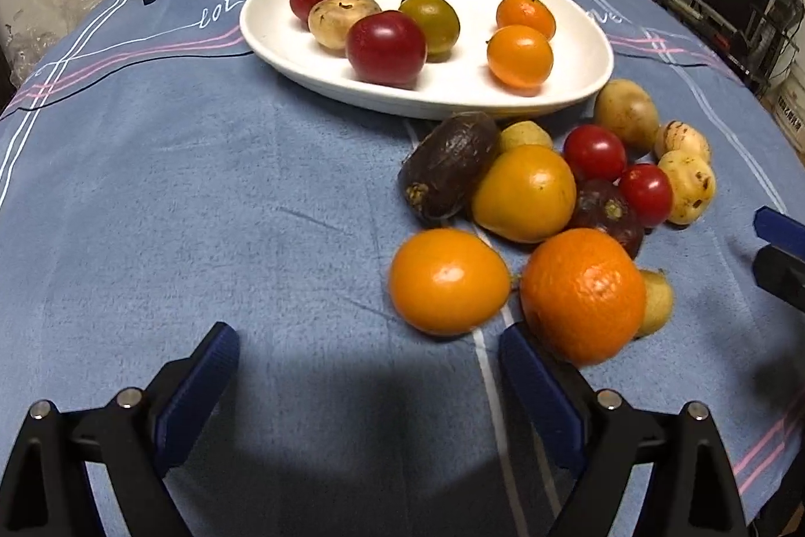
Input: Looking at the picture, what's the actual width of the smooth orange fruit? Answer in a sentence.
Output: A gripper closing on the smooth orange fruit needs an opening of about 0.036 metres.
Input: From the camera's point of view, is the smooth orange fruit or the white plate farther away? Answer in a sentence.
Output: Between the white plate and the smooth orange fruit, the object deeper in the scene is the white plate.
